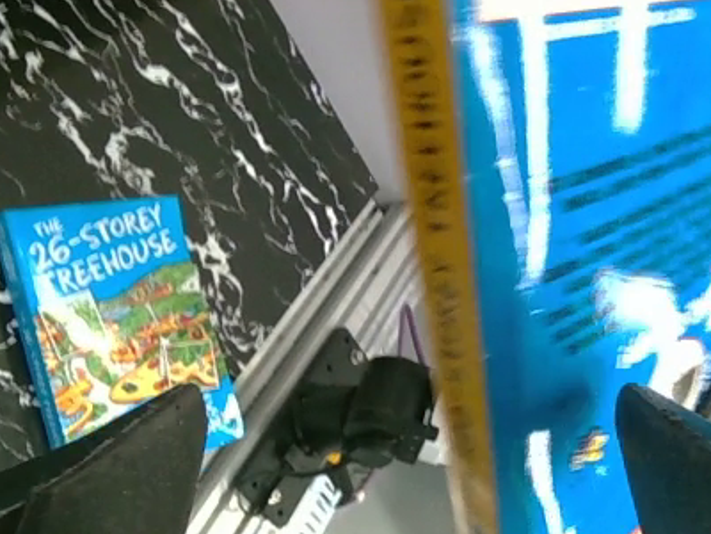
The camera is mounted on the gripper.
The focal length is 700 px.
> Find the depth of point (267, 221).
671 millimeters.
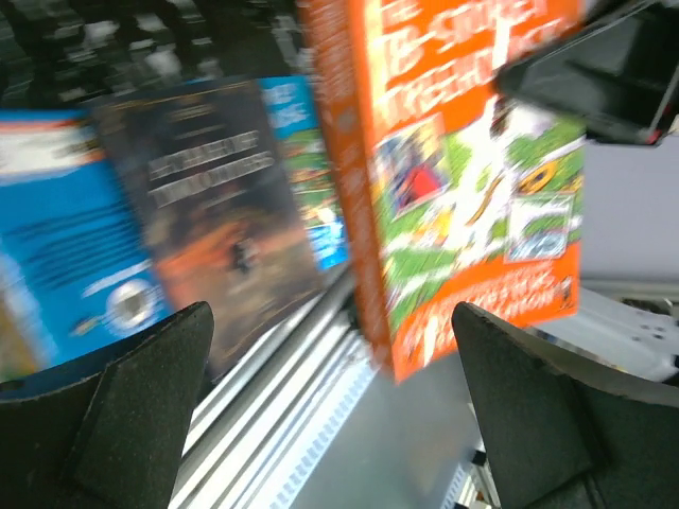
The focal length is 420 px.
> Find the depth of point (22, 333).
221 millimeters.
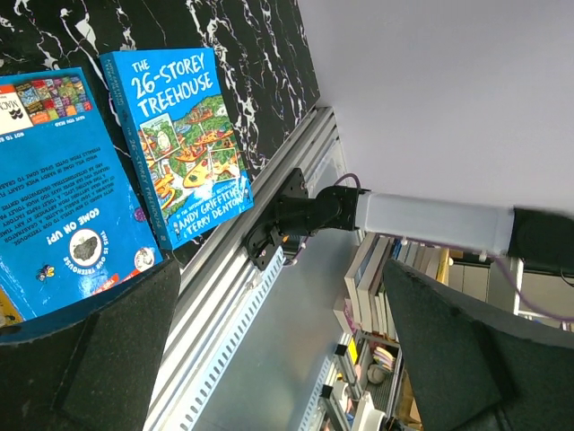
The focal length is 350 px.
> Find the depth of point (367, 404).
1020 millimeters.
